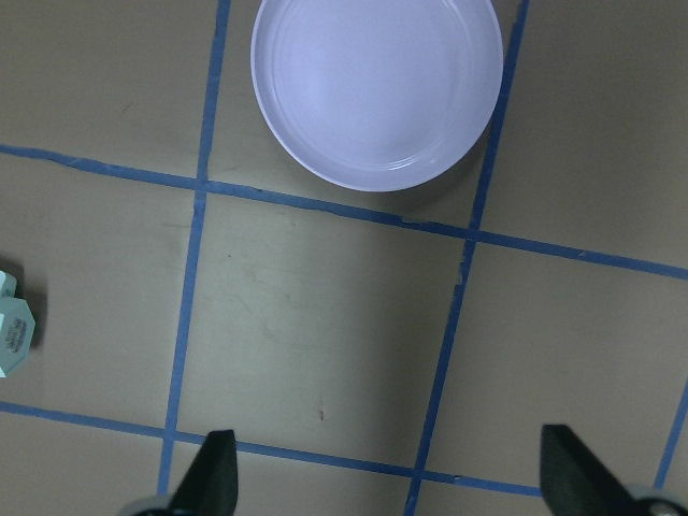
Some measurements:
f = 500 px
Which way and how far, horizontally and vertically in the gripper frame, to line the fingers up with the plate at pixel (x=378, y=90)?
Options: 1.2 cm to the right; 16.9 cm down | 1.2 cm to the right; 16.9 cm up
1.2 cm to the right; 16.9 cm up

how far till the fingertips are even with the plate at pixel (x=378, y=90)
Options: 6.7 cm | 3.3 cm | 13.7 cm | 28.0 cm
28.0 cm

